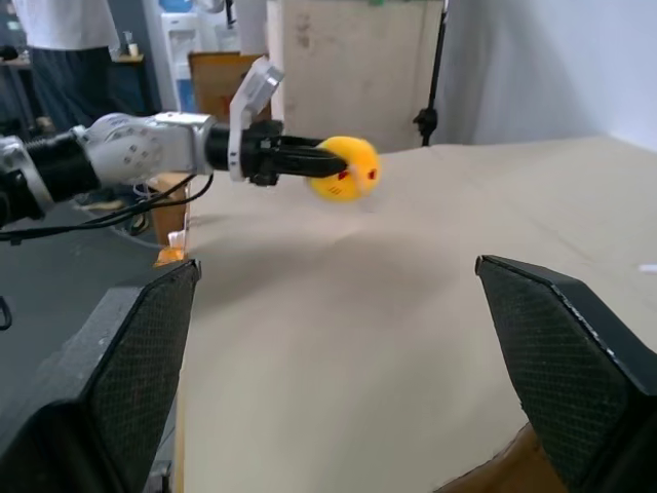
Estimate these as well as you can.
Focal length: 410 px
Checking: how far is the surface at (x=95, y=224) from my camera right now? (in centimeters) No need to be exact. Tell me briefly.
It's roughly 38 cm from the lens.
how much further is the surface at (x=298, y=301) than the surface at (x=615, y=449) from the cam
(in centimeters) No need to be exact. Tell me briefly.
Something like 29 cm.
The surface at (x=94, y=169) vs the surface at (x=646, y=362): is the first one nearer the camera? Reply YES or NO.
NO
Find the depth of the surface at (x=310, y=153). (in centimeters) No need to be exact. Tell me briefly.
Close to 38 cm.
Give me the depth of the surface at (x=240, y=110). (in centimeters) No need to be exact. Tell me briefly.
37 cm, roughly.
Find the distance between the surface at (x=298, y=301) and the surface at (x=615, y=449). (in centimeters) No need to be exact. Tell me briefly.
Looks like 29 cm.
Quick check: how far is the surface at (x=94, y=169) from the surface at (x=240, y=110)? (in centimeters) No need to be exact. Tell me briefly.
Roughly 14 cm in a straight line.
